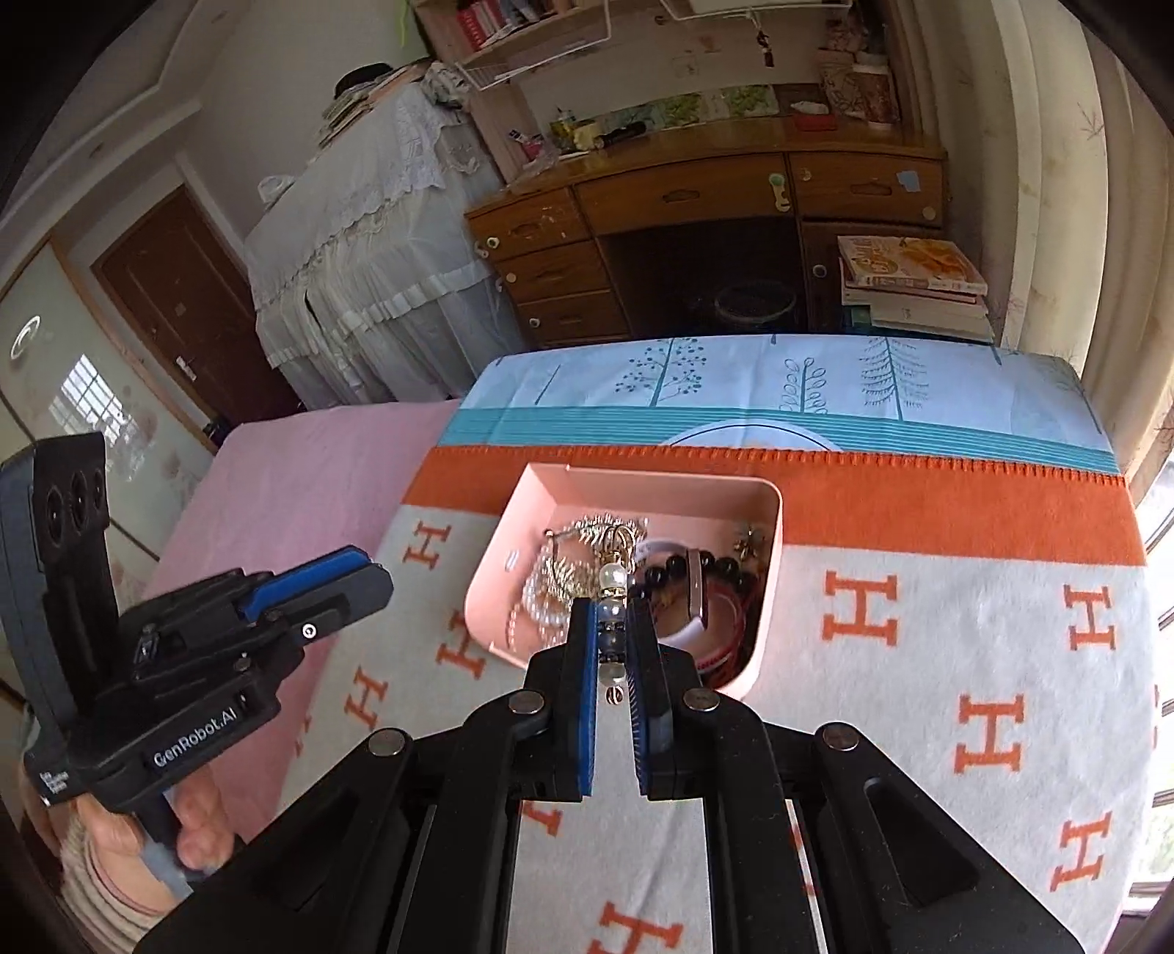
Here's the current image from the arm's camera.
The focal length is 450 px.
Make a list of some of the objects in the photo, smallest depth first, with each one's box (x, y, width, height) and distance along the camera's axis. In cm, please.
black bead bracelet: [629, 550, 128, 49], 26.0 cm
pink plastic box: [464, 464, 318, 234], 29.4 cm
stack of books: [838, 236, 155, 107], 52.7 cm
white lace cloth: [245, 83, 217, 227], 93.5 cm
wooden desk: [467, 118, 479, 229], 102.6 cm

